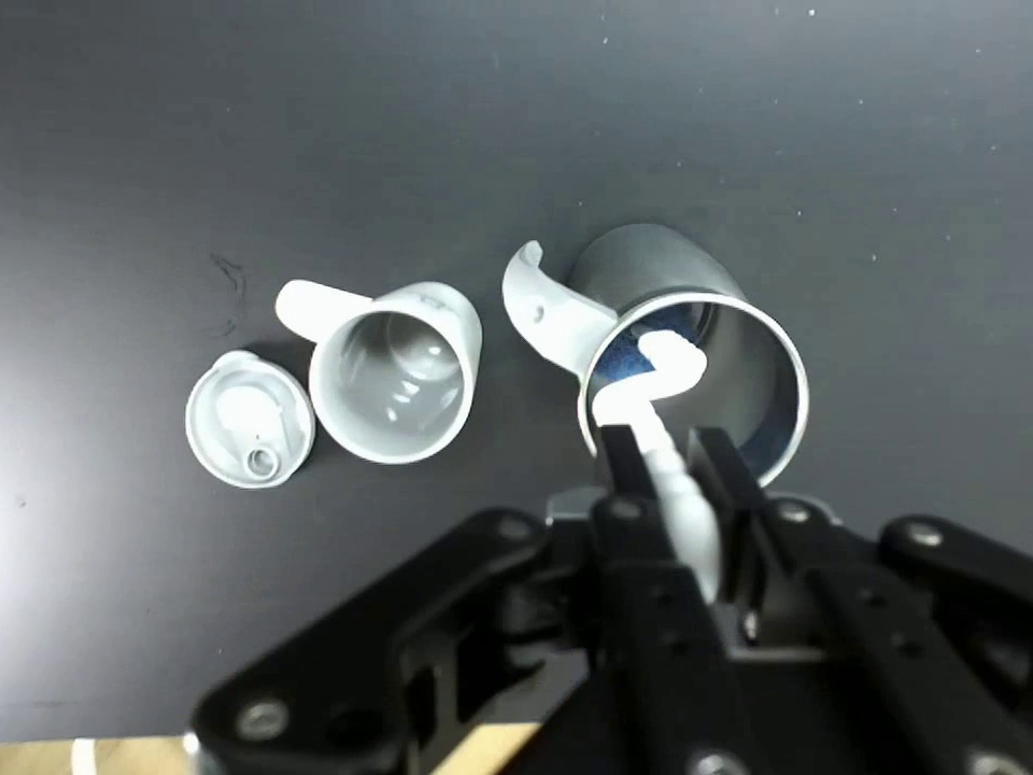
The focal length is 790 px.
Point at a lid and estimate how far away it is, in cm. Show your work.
Location: (252, 421)
Edge pixels: (201, 378), (298, 468)
Span in the image = sqrt((298 - 201)^2 + (468 - 378)^2) = 132 px
Real span: about 8.9 cm
Depth = focal length * real span / span in the image = 790 * 8.9 / 132 = 53.3 cm
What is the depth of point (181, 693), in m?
0.622
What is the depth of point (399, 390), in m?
0.509
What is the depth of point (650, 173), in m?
0.495
